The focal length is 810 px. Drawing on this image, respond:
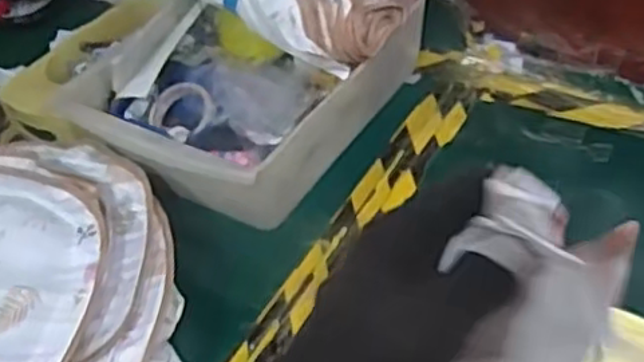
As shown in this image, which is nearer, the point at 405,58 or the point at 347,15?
the point at 347,15

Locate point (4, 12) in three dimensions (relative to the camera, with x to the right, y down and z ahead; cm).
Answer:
(-54.4, -28.8, 138.9)

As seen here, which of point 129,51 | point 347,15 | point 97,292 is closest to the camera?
point 97,292

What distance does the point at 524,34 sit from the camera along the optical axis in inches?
45.33

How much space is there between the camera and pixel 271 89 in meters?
1.01

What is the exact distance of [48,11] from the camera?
4.775ft

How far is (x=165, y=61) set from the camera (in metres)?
1.07

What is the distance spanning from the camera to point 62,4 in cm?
147.7

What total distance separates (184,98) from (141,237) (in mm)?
237

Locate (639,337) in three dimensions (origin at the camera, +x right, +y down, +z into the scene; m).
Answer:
(0.310, 0.152, 0.799)

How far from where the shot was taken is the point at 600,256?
31.5 centimetres

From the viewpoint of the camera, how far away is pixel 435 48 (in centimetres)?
117.0

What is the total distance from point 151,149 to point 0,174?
177 millimetres

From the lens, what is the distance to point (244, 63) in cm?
107.1

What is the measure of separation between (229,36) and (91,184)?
0.33 m

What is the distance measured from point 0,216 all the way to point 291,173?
327mm

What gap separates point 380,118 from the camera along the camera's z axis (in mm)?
1092

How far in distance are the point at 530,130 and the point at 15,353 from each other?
0.67 meters

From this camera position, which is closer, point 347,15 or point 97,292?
point 97,292

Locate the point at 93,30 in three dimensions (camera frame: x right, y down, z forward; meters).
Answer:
(-0.361, -0.237, 1.276)

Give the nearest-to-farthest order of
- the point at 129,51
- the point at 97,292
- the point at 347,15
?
the point at 97,292, the point at 347,15, the point at 129,51

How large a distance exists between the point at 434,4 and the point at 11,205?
61.7 centimetres
